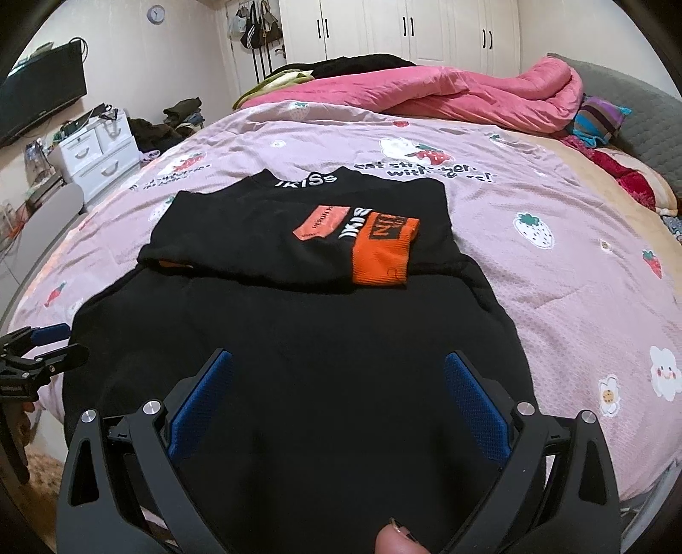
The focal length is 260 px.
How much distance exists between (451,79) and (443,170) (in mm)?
710

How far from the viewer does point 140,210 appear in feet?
1.276

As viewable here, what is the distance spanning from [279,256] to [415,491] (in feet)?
0.715

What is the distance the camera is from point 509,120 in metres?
0.728

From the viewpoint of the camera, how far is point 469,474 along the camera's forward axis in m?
0.102

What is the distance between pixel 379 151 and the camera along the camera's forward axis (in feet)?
1.538

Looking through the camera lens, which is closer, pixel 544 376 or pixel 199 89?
pixel 544 376

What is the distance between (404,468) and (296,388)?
82mm

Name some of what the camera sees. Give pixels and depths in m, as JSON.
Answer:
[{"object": "collar lettering", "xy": [313, 182], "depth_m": 0.362}]

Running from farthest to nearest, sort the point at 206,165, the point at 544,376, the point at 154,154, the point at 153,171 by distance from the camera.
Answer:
the point at 154,154, the point at 153,171, the point at 206,165, the point at 544,376

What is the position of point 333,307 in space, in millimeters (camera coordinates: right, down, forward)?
(-5, 21, 201)

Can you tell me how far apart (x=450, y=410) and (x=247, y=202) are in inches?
13.28

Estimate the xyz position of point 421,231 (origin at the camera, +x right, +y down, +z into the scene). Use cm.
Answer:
(8.5, -5.0, 25.8)

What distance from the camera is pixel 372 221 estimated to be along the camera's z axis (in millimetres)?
262

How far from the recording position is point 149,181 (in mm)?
510

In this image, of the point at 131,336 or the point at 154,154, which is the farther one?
the point at 154,154

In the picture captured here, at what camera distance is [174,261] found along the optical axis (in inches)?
9.55

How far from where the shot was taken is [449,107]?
755 millimetres
